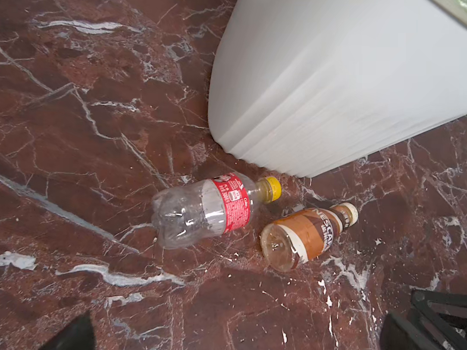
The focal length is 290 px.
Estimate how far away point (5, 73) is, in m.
0.319
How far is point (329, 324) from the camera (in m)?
0.384
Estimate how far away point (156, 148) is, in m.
0.365
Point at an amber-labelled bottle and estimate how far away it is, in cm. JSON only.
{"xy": [300, 235], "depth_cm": 33.4}
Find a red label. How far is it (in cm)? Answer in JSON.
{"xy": [228, 183], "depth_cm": 32.4}
